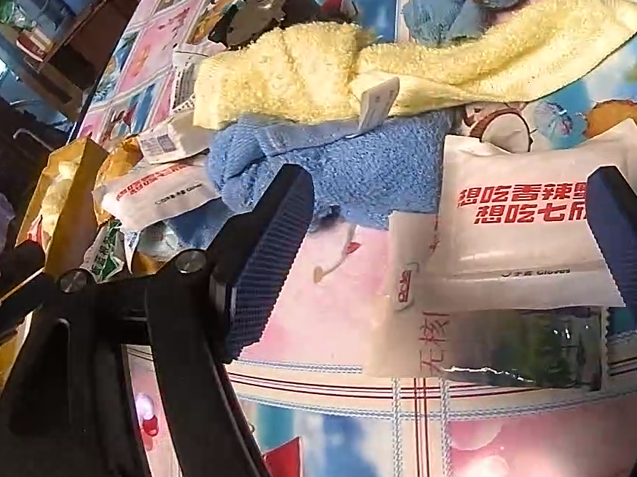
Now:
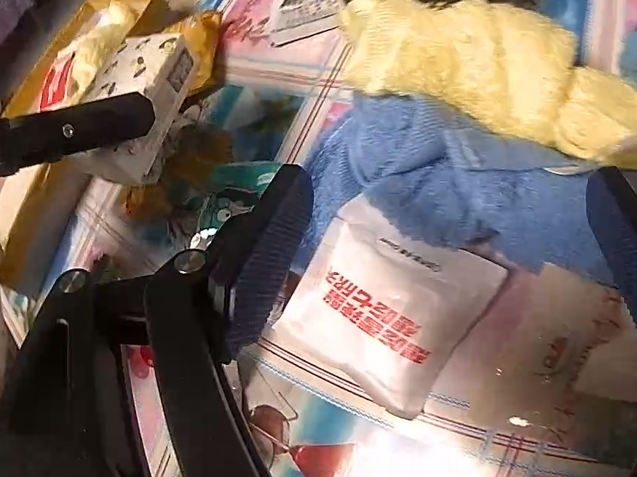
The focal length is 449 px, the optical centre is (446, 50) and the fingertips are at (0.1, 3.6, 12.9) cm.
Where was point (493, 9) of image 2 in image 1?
[284, 32]
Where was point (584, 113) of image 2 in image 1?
[371, 78]
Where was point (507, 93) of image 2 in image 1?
[305, 88]
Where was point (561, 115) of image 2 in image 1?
[353, 88]
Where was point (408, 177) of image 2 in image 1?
[242, 177]
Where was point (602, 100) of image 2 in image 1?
[387, 64]
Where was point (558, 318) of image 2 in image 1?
[406, 257]
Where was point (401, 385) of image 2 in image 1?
[309, 366]
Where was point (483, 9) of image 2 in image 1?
[276, 34]
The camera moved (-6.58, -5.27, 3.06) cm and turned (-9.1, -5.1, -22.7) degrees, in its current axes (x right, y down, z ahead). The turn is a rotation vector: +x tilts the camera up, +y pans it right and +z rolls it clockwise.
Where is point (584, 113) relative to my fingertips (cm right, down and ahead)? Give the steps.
Match in image 1: (371, 78)
Lens distortion: small
With the camera's turn undone = (371, 78) rotated by (9.1, 5.1, 22.7) degrees = (419, -15)
Parallax in x = 419 - 584 = -165 px
Pixels from centre = 419 - 446 = -27 px
Depth = (focal length * move right - pixels from centre * move ahead) / parallax = (449 * (-6.58) - (-27) * 3.06) / (-165) = (-2954.42 - (-82.62)) / (-165) = -2871.8 / (-165) = 17.4 cm
Right of the camera: about 5.6 cm
Down from the camera: about 2.5 cm
Offset = (right, down, depth) - fingertips = (5.6, 2.5, 17.4) - (0.1, 3.6, 12.9) = (5.5, -1.1, 4.5) cm
Between the fingers? no
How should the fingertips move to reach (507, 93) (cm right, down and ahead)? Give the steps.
Match in image 1: (305, 88)
Lens distortion: small
With the camera's turn undone = (305, 88) rotated by (9.1, 5.1, 22.7) degrees = (356, -31)
Parallax in x = 356 - 507 = -151 px
Pixels from centre = 356 - 446 = -90 px
Depth = (focal length * move right - pixels from centre * move ahead) / parallax = (449 * (-6.58) - (-90) * 3.06) / (-151) = (-2954.42 - (-275.4)) / (-151) = -2679.02 / (-151) = 17.7 cm
Right of the camera = (x - centre x) * depth / focal length = (507 - 446) * 17.7 / 449 = 2.4 cm
Down from the camera = (y - centre y) * depth / focal length = (93 - 50) * 17.7 / 449 = 1.7 cm
Offset = (right, down, depth) - fingertips = (2.4, 1.7, 17.7) - (0.1, 3.6, 12.9) = (2.3, -1.9, 4.8) cm
Between the fingers? no
